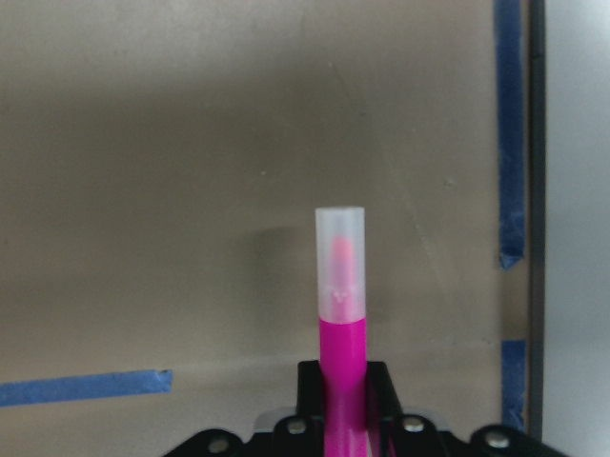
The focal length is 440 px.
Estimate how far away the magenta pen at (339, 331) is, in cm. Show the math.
True size ≈ 1.5 cm
Opposite edges: (320, 332), (365, 331)
Size in the image = √((365 − 320)² + (332 − 331)²) = 45 px
Distance = focal length × true size / size in the image = 440 × 1.5 / 45 = 14.7 cm
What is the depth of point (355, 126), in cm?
16.1
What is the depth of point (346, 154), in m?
0.163
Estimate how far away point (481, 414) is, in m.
0.182
